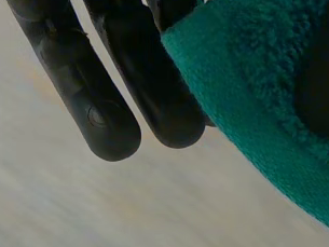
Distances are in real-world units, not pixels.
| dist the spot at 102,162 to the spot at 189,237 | 143 mm |
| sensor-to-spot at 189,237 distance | 508 mm |
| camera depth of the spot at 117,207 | 529 mm |
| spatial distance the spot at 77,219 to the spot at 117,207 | 53 mm |
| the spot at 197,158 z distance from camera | 519 mm |
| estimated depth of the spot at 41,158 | 555 mm |
